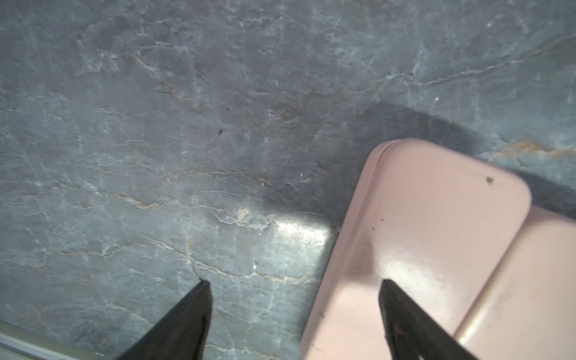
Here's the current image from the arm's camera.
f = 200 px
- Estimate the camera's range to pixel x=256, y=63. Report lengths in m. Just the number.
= 0.118
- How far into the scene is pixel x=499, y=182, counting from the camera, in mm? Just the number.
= 88
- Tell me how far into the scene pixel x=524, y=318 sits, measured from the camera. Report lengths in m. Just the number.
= 0.111
